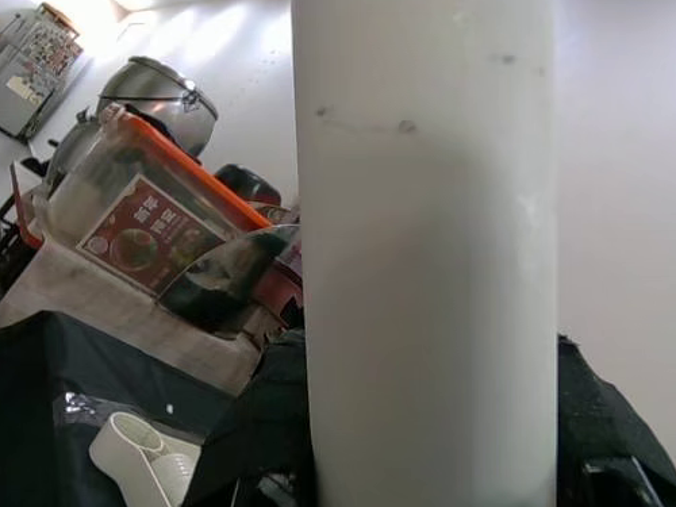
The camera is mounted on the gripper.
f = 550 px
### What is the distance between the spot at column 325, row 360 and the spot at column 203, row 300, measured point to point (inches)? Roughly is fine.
44 inches

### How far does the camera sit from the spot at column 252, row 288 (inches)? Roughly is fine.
50 inches

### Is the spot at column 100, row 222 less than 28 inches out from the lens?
No

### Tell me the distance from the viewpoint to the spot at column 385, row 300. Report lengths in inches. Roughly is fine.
2 inches

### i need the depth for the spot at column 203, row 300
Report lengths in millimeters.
1150 millimeters

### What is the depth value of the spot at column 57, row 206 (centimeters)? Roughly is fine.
105 centimeters

